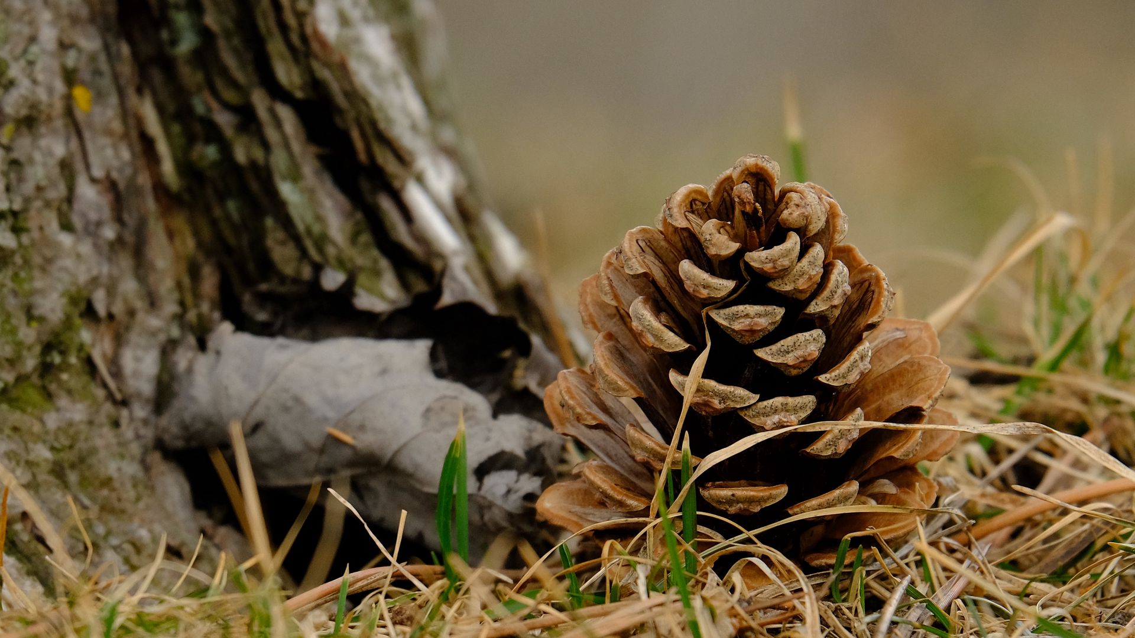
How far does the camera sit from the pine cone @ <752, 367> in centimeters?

The camera is 15.1cm from the pine cone @ <752, 367>.

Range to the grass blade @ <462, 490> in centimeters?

Its depth is about 15.8cm.

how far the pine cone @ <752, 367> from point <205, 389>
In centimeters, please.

The distance is about 9.9cm.

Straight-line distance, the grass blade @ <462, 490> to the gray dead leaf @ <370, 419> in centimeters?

About 3.1cm apart.

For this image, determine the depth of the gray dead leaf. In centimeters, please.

Maybe 18.2cm.

